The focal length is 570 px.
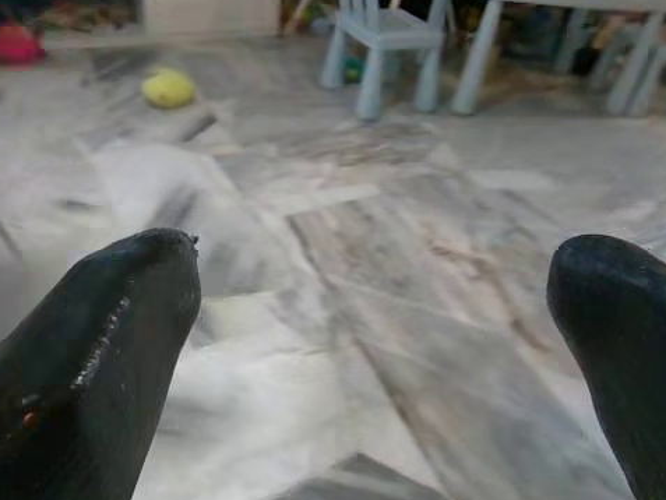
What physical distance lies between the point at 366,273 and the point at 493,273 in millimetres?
308

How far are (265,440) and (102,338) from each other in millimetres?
939

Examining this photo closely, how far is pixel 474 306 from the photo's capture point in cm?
124.9

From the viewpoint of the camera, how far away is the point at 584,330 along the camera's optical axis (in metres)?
0.095

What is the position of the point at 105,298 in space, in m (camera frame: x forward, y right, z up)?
(0.071, -0.028, -0.006)

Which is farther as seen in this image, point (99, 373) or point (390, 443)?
point (390, 443)

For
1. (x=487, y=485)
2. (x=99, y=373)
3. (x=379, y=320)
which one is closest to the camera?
(x=99, y=373)

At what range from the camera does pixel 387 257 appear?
1344mm

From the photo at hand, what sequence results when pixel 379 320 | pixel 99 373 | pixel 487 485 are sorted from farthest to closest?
pixel 379 320 > pixel 487 485 > pixel 99 373

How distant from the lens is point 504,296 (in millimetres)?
1286

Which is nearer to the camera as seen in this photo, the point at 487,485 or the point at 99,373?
the point at 99,373

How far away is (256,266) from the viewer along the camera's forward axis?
4.171 feet

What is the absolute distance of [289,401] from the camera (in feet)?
3.328

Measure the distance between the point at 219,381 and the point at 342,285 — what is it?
1.157 feet

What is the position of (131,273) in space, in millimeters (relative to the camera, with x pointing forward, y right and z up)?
(78, -27, -3)

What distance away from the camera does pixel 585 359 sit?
10.0 cm

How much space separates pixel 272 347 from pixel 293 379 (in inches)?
3.32

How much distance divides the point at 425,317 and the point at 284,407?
36.7 centimetres

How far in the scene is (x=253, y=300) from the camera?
1191 mm

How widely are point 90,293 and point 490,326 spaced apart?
1.205 metres

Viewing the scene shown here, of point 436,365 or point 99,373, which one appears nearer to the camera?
point 99,373

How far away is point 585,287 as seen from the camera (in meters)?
0.092

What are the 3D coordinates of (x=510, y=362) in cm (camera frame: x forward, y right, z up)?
(113.9, 35.2, -22.3)
